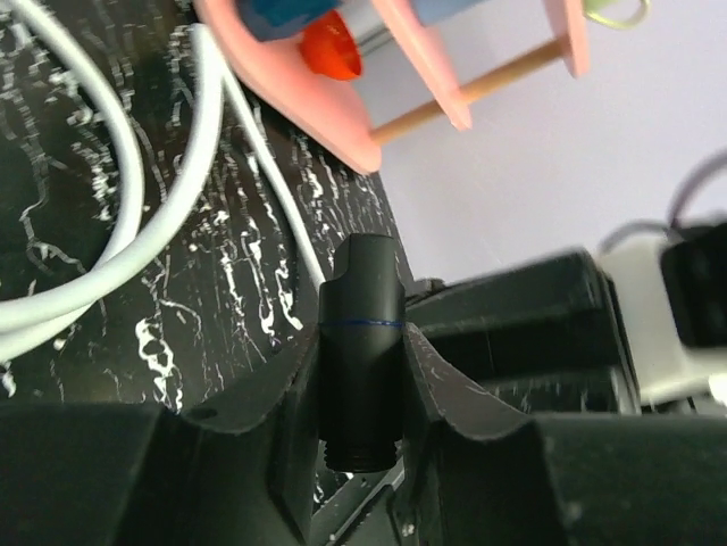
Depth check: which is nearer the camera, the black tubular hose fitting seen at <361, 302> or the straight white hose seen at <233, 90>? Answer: Closer: the black tubular hose fitting
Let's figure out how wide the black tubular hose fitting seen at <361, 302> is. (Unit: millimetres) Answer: It's about 23 mm across.
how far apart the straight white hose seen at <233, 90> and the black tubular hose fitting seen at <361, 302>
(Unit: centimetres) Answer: Approximately 41.6 cm.
